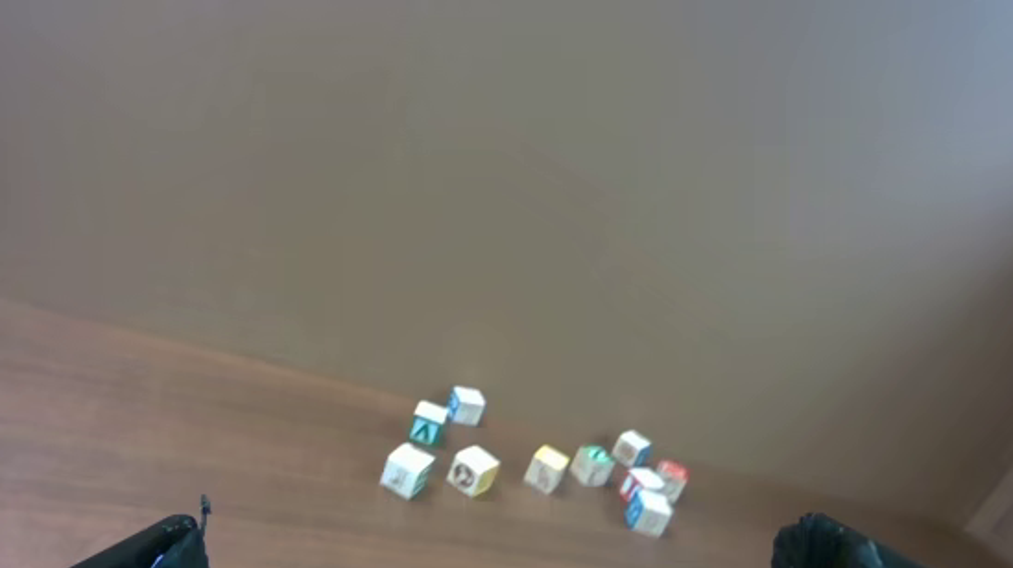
Determine the physical width of the cube at x=475, y=463. Measure in millimetres. Return JSON.
Answer: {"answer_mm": 42}
Need depth of the cube at x=475, y=463 from the camera. Measure in millimetres. Return JSON.
Answer: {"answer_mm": 529}
